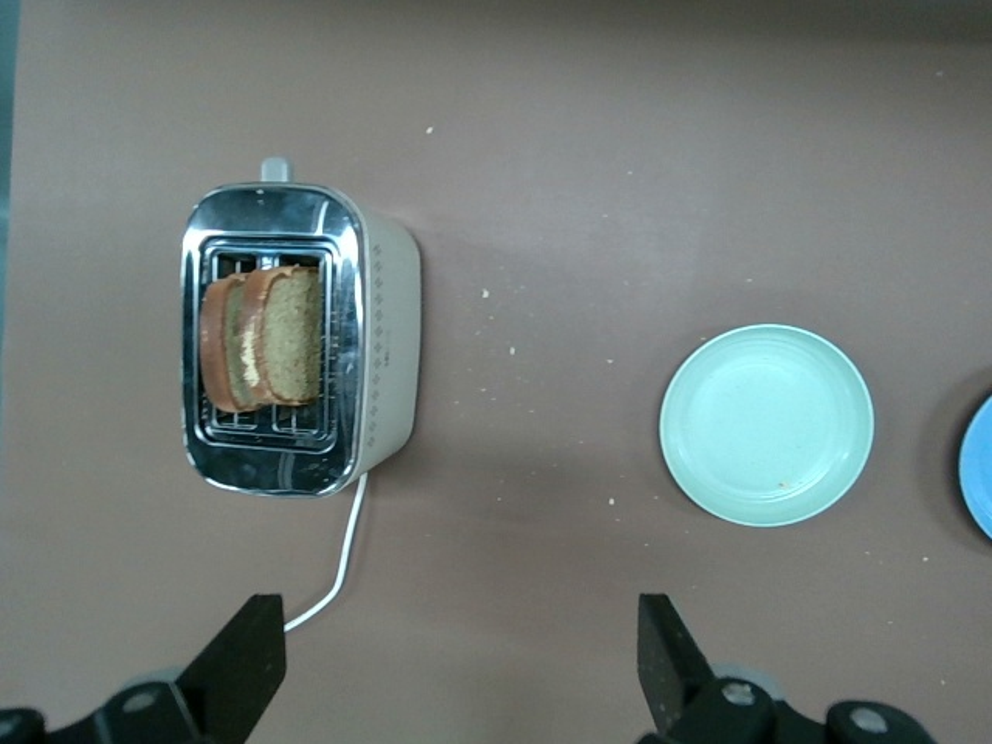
Does the toaster appear somewhere other than left of the photo's centre?
=> no
To tow the toaster toward the nearer side edge of the picture, do you pull it left?
=> yes
